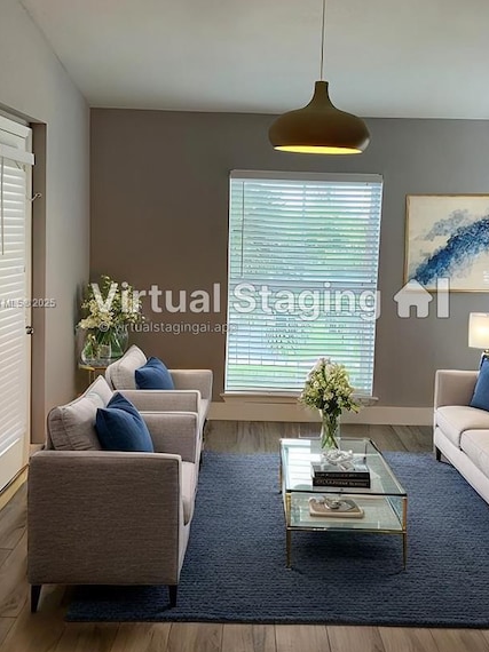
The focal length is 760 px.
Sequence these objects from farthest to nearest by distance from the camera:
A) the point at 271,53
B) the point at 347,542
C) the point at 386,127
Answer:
the point at 386,127 > the point at 271,53 > the point at 347,542

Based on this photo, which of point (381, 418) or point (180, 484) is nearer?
point (180, 484)

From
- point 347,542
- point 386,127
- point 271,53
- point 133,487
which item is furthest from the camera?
point 386,127

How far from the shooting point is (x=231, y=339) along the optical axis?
6.70 m

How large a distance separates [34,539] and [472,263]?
4.54 meters

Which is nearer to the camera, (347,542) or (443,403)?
(347,542)

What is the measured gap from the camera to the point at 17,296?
4866 millimetres

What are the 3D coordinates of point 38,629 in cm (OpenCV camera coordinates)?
(-87, 128, 326)

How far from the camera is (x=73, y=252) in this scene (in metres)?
6.01

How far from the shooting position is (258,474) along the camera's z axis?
5334mm

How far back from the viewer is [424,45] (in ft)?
16.2

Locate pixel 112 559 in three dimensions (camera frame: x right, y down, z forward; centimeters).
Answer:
(-58, 102, 337)

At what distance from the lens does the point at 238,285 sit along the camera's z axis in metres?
6.64

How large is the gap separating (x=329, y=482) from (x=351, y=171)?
3.29 m

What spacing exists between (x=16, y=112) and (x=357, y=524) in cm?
313

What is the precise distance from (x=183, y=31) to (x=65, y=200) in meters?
1.59

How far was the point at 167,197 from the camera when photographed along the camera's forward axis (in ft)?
21.4

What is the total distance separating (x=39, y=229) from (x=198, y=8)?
1786mm

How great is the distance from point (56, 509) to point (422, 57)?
3808mm

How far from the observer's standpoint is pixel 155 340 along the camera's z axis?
6665 mm

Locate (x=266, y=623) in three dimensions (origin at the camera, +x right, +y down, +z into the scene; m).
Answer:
(0.10, 1.31, 3.35)

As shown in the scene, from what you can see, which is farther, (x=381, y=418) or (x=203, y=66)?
(x=381, y=418)

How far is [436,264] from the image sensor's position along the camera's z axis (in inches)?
257
